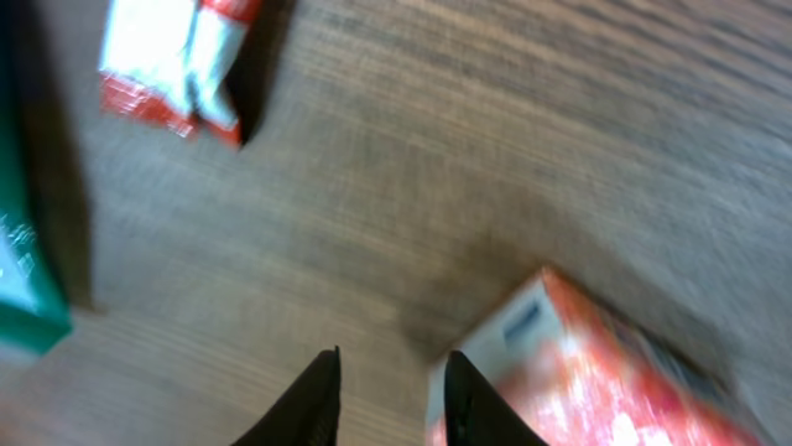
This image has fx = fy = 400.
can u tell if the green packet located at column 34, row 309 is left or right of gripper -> That's left.
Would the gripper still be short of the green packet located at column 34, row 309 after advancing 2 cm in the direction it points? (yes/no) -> yes
